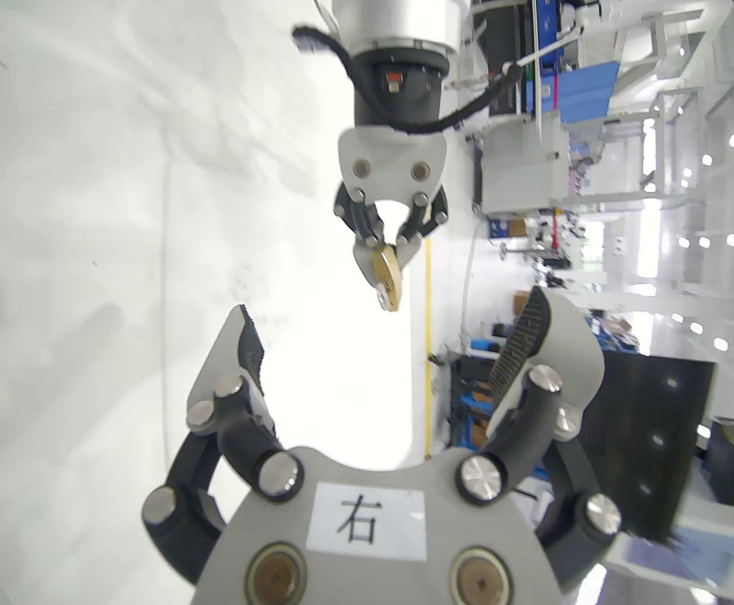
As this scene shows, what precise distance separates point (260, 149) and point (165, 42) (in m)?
0.122

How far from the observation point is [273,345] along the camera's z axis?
334 mm

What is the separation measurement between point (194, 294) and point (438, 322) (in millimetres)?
2540

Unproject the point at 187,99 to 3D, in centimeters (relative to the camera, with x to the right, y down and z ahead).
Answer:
(-17.8, -18.1, 24.1)

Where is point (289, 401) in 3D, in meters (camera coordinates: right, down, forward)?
(-0.112, 0.148, 0.359)

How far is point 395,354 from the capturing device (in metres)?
0.559

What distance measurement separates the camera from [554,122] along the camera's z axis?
2659mm

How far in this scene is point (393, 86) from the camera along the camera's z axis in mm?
175

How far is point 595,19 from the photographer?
2.646m

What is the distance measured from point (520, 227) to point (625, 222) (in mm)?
3460

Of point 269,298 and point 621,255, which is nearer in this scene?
point 269,298

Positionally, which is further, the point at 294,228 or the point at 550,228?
the point at 550,228

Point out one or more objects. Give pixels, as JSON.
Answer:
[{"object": "lock", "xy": [387, 280]}]

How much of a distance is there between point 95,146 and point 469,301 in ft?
11.356

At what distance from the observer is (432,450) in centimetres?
266.6

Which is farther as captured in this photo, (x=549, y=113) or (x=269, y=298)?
(x=549, y=113)

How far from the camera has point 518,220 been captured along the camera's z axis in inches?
144.21

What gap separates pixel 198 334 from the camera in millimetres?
266
